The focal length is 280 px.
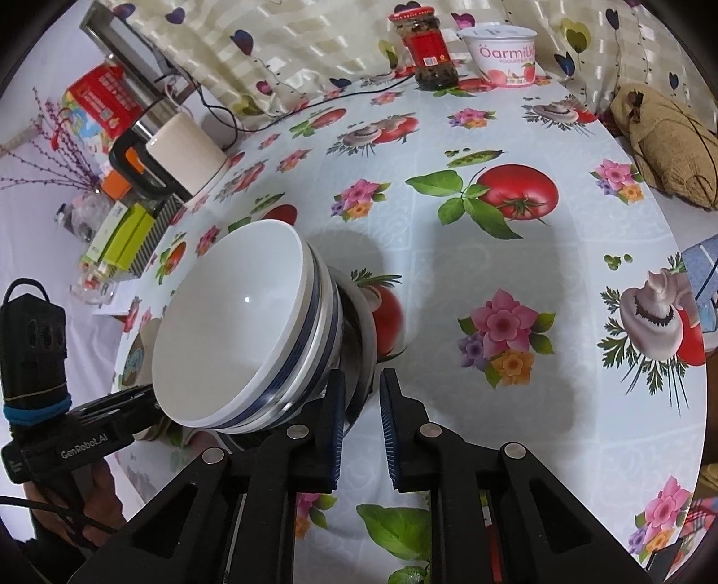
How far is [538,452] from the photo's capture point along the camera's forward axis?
104mm

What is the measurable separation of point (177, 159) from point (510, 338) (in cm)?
58.3

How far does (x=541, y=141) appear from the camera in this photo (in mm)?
185

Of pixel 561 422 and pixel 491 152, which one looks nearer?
pixel 561 422

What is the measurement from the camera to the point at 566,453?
0.096 meters

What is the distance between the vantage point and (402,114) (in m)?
0.295

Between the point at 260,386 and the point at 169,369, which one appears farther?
the point at 169,369

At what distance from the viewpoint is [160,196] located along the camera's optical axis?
39.2 cm

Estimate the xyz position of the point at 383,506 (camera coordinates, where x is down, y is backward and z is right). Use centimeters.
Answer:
(11.3, -12.5, 1.4)

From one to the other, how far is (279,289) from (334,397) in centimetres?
8.6

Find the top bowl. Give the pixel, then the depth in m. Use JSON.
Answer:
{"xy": [247, 298], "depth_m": 0.160}

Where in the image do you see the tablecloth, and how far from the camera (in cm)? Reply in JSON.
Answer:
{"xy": [515, 279], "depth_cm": 15.0}

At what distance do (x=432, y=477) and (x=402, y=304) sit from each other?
0.124m

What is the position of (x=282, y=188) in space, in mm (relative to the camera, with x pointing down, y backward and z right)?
(-147, -317, -96)

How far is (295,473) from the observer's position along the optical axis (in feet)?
0.206

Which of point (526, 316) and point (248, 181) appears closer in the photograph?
point (526, 316)

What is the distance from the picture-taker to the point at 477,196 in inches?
7.43

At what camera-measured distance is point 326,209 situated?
0.842ft

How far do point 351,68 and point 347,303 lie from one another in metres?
0.521
